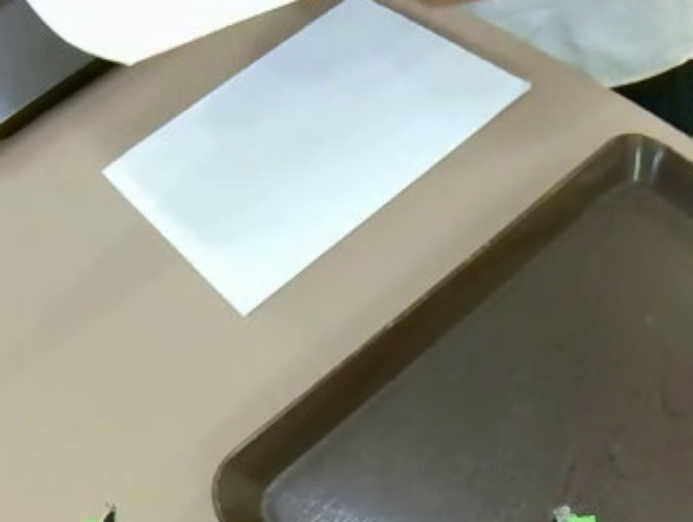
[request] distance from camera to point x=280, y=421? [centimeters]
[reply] approx. 43.1 cm
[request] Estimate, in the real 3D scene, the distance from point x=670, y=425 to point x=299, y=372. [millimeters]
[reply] approx. 232 mm
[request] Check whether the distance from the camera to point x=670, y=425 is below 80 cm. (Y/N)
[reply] Y
